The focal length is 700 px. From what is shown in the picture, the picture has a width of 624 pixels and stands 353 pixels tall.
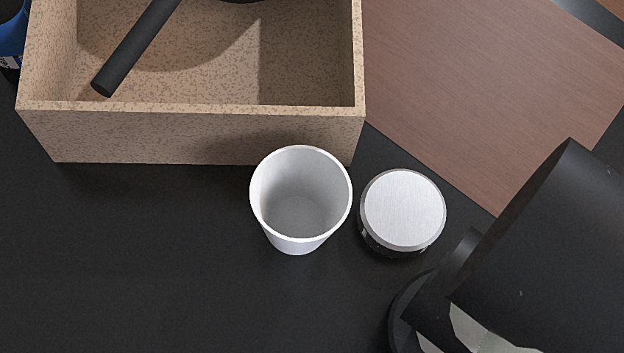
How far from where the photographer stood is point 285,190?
0.691 m

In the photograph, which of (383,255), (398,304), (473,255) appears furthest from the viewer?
(383,255)

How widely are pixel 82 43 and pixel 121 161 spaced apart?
146 millimetres

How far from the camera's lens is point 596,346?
10.87 inches

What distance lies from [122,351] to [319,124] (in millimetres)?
277

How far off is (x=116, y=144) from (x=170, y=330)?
0.601ft

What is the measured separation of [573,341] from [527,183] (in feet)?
0.305

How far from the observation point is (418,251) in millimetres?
677

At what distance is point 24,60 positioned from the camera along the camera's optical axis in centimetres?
61.2

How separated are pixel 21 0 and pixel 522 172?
20.42 inches

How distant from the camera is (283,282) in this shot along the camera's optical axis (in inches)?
26.77

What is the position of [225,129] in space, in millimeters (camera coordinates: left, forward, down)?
(78, 636, -43)

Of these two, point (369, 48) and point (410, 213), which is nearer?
point (410, 213)

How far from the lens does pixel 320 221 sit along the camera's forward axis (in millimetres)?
700

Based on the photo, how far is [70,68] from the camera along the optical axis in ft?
2.388

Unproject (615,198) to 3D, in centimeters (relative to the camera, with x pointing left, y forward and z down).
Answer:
(-12.3, 28.4, 0.9)

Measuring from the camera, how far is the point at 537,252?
0.909 feet

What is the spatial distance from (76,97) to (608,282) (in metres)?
0.597

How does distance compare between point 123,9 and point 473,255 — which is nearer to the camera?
point 473,255

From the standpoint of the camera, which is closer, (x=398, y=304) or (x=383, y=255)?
(x=398, y=304)

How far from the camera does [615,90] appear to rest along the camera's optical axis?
2.556 feet

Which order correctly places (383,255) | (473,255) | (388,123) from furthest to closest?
(388,123)
(383,255)
(473,255)

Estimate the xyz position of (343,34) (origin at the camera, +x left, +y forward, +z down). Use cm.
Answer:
(-3.2, 72.6, -14.7)
